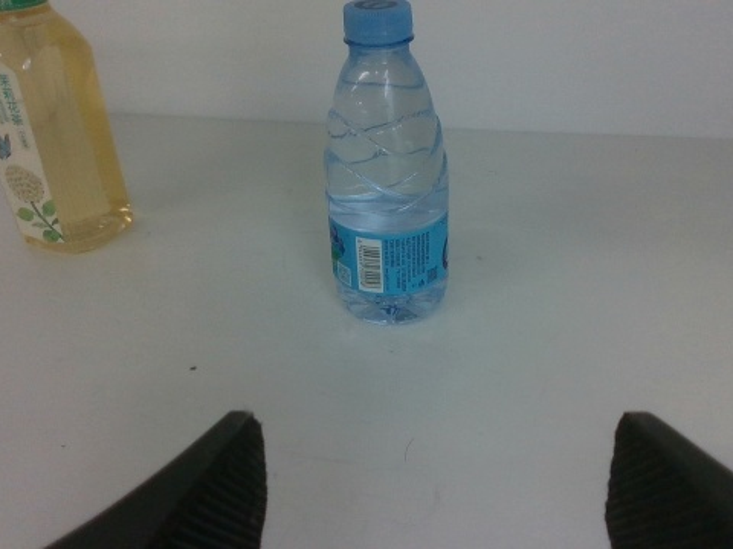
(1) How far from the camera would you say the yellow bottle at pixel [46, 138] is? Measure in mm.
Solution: 424
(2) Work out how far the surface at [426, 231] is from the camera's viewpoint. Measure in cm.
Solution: 35.7
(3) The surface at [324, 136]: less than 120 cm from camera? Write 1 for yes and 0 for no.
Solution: 1
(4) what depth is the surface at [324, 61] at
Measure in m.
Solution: 0.624
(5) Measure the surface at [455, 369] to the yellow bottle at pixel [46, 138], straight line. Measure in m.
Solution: 0.278
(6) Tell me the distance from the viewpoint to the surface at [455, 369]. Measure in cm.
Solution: 36.1
